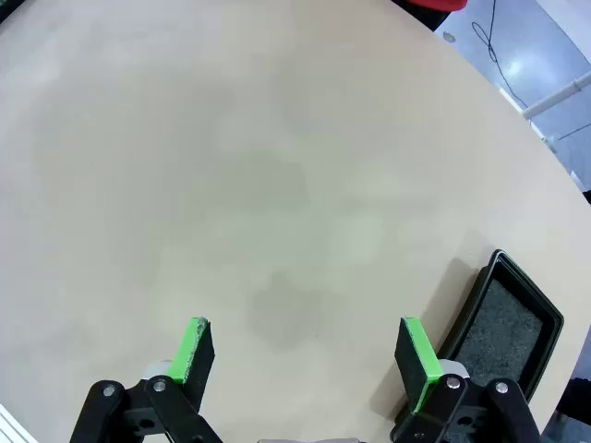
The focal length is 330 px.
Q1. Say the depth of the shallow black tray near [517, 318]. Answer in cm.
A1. around 27.0 centimeters

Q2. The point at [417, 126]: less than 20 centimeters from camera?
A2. no

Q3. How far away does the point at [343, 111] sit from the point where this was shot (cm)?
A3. around 28.0 centimeters

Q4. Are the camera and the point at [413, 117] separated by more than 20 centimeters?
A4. yes

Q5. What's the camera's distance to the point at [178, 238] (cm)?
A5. around 24.1 centimeters

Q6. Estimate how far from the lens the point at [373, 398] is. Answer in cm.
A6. around 24.7 centimeters

